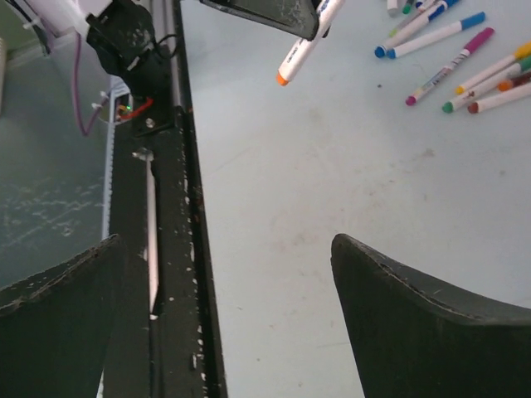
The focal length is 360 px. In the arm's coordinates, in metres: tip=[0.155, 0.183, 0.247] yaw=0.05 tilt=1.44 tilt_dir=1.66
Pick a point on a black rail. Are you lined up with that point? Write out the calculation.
Black rail: at (165, 207)
Spot straight below the gripper: (308, 340)
Gap right in the image ≈ -0.166 m
Gap up in the image ≈ 0.177 m
Image right, in the arm's axes = (cos(yaw), sin(yaw)) = (cos(0.05), sin(0.05)) = (0.999, 0.050)
Image up, in the arm's axes = (-sin(yaw), cos(yaw)) = (-0.050, 0.999)
Move = gap right × image right + gap up × image up = -0.166 × (0.999, 0.050) + 0.177 × (-0.050, 0.999) = (-0.175, 0.169) m
New position = tip + move = (0.155, 0.183) + (-0.175, 0.169) = (-0.020, 0.352) m
Length of the move = √((-0.175)² + 0.169²) = 0.243 m
Lined up (within 0.02 m)? 0.243 ≥ 0.02, so no
